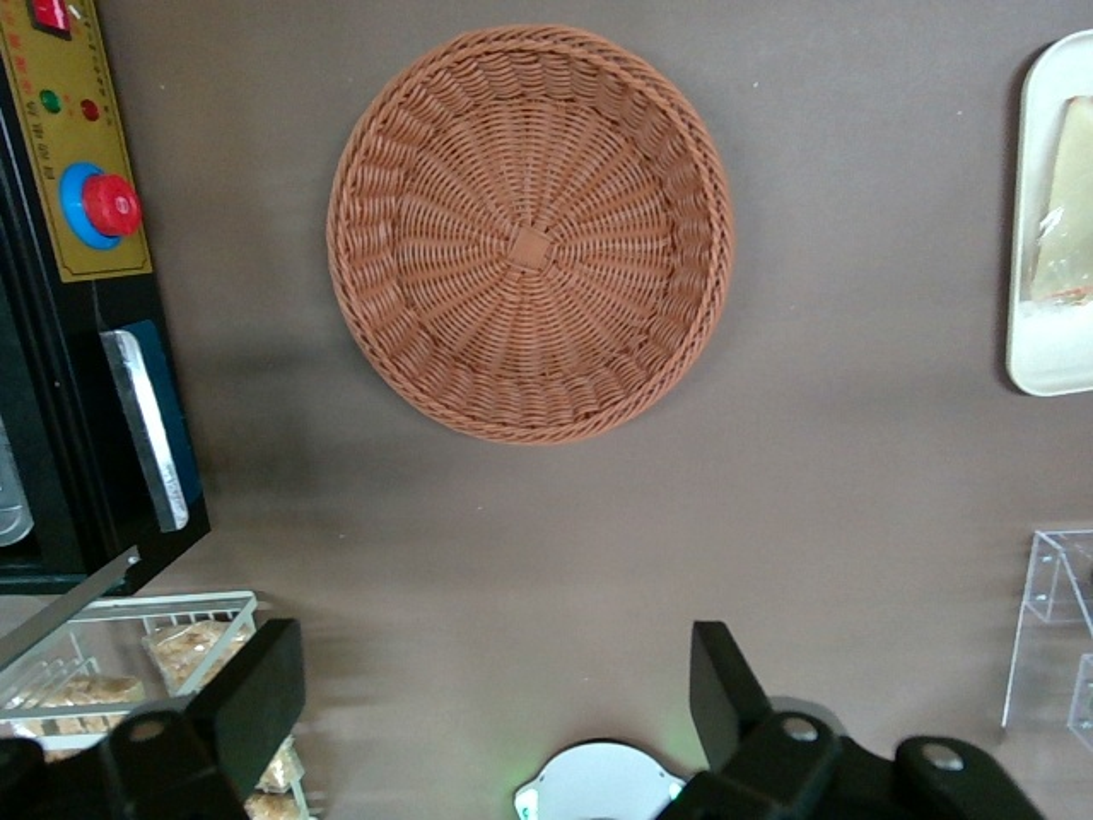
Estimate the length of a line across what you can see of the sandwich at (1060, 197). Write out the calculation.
Real size ≈ 12.2 cm
Edges: (1060, 137), (1060, 303)
Size in the image = 303 - 137 = 166 px
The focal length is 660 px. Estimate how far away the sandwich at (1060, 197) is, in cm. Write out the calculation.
Depth = focal length · real size / size in the image = 660 · 12.2 / 166 = 48.5 cm
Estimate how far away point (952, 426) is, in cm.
55.9
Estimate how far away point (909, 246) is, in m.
0.514
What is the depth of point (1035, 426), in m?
0.556
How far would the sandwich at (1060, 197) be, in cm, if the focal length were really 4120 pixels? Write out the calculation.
Depth = focal length · real size / size in the image = 4120 · 12.2 / 166 = 302.8 cm
